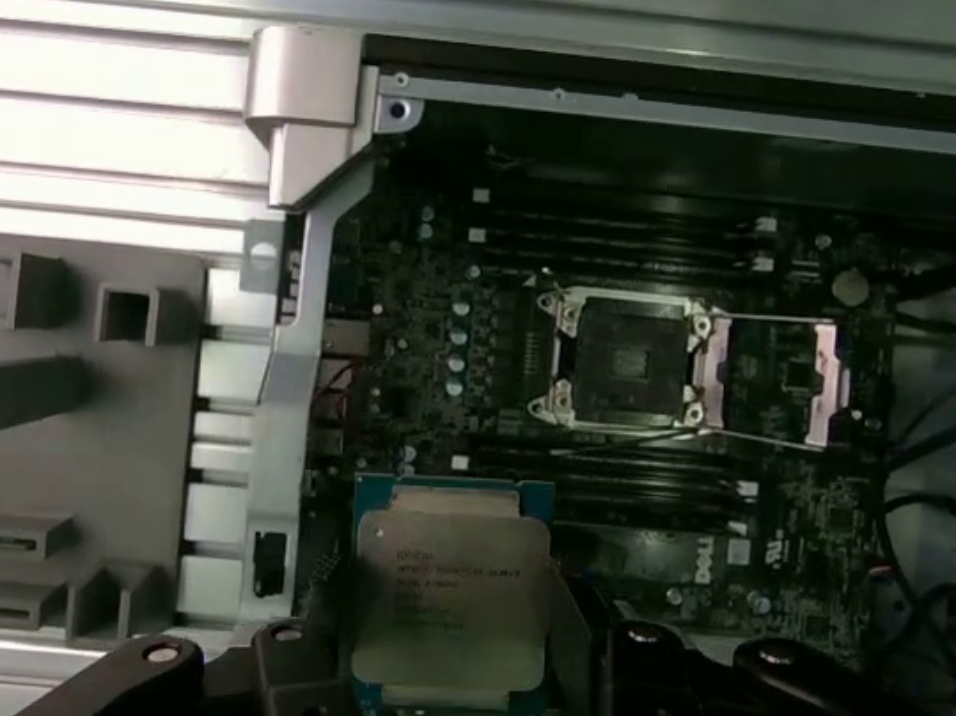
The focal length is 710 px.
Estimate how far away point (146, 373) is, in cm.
38.0
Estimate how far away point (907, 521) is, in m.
0.39
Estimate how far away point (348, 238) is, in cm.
37.0
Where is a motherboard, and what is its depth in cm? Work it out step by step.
Location: (669, 358)
Endpoints: (350, 347), (884, 446)
Size in the image = sqrt((884 - 350)^2 + (446 - 347)^2) = 543 px
Actual size: about 28.9 cm
Distance = focal length * actual size / size in the image = 710 * 28.9 / 543 = 37.8 cm
